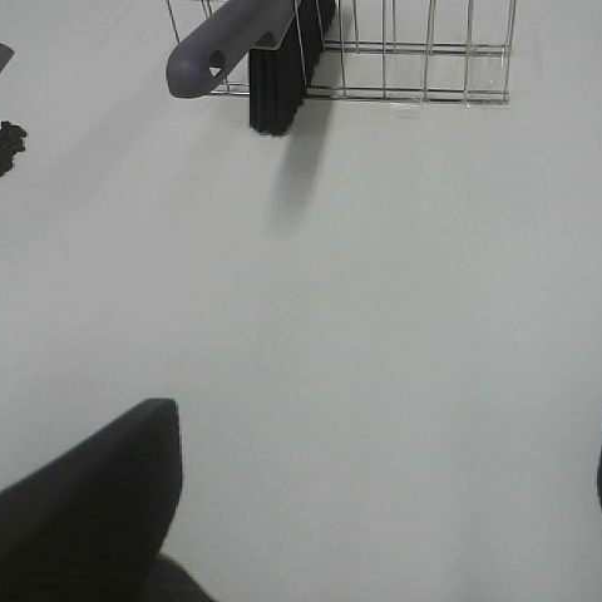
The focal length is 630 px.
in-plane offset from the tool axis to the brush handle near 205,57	Left: 105 mm / up: 61 mm.
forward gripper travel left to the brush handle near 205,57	303 mm.
